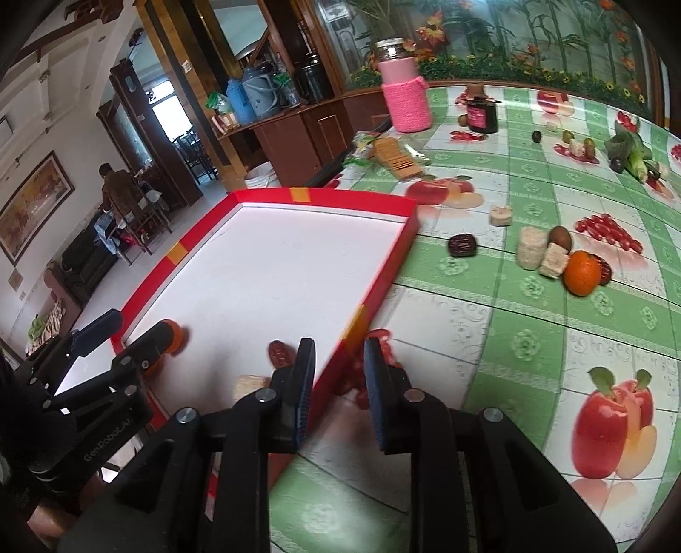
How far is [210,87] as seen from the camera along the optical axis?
137.7cm

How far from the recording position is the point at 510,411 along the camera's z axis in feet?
0.353

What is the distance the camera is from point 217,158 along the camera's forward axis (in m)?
1.915

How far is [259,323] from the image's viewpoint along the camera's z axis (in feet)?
0.657

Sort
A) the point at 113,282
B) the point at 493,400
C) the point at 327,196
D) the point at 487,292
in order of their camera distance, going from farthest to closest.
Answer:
the point at 113,282, the point at 327,196, the point at 487,292, the point at 493,400

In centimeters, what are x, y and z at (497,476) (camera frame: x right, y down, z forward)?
(3.8, 4.7, 4.1)

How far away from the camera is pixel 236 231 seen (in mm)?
307

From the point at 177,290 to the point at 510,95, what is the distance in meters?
0.684

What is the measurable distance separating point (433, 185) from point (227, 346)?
0.268 m

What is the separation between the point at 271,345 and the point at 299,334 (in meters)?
0.024

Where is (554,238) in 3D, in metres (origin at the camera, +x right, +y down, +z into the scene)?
(0.168, -0.033, 0.150)

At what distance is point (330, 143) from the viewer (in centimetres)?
136.1

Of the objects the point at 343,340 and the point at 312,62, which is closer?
the point at 343,340

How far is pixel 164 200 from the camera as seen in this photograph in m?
3.133

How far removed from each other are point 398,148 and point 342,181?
3.65 inches

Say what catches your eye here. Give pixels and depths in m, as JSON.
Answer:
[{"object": "brown fruit", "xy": [560, 238], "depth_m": 0.144}, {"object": "green fruit-print tablecloth", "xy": [532, 332], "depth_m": 0.132}, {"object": "dark jar", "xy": [482, 114], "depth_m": 0.321}, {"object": "date", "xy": [462, 245], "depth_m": 0.185}, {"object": "pink knit-covered jar", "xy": [404, 95], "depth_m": 0.357}]

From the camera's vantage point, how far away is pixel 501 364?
0.419 feet

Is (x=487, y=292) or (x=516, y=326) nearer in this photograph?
(x=516, y=326)
